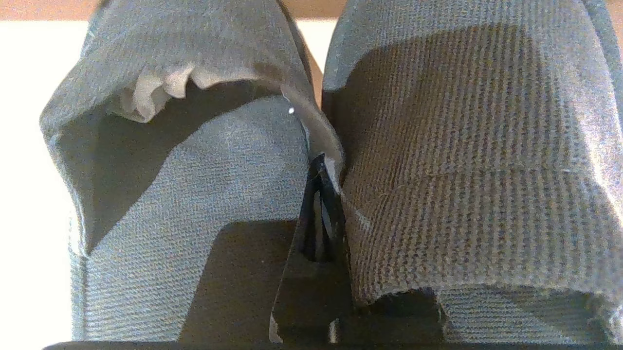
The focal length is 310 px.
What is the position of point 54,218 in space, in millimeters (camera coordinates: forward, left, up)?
(240, 199, -33)

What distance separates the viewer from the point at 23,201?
0.779 feet

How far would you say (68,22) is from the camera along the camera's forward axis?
0.17 m

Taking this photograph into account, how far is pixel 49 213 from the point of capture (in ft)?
0.79

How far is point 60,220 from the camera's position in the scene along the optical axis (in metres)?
0.24

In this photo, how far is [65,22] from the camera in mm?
167

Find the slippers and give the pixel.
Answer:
(233, 160)

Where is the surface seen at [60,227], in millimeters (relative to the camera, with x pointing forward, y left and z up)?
(239, 194, -40)

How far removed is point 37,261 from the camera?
9.40 inches

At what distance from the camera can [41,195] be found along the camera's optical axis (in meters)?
0.24

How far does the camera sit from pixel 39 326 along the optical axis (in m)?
0.24
